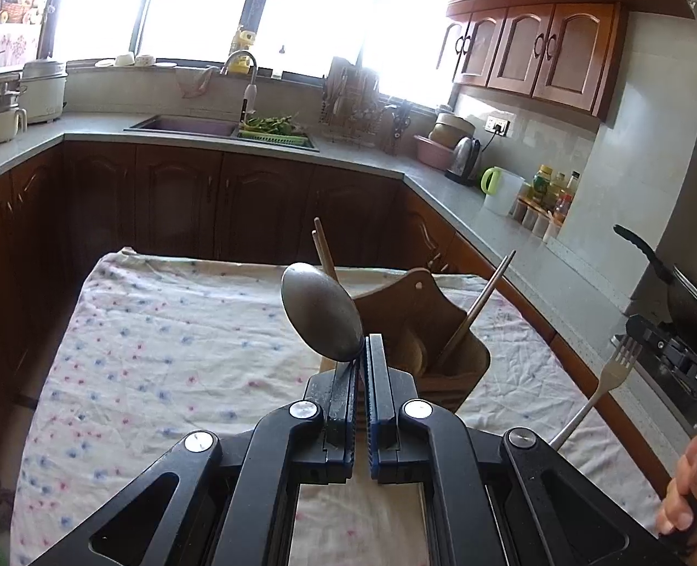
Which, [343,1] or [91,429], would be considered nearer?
[91,429]

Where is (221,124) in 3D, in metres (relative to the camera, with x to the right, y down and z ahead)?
(-0.600, -0.729, 1.378)

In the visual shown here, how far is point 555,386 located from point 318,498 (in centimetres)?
42.5

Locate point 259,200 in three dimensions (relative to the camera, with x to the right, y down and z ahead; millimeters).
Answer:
(-344, -314, 1243)

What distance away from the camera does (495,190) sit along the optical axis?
3.639 feet

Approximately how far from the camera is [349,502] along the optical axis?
27.5 cm

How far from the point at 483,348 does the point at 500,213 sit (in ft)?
3.27

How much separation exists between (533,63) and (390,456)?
1.34 m

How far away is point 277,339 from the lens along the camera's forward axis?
44.1 centimetres

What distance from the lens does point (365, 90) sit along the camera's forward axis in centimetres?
141.3

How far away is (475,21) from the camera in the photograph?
1182mm

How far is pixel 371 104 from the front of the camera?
145.1cm

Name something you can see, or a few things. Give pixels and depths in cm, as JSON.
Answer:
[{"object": "cloth-covered table", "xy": [165, 337], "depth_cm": 38.4}]

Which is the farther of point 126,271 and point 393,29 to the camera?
point 393,29

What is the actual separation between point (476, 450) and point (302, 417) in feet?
0.14

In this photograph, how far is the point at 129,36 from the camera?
3.962 feet

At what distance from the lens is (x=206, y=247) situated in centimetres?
129.9

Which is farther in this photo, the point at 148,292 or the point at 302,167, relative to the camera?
the point at 302,167
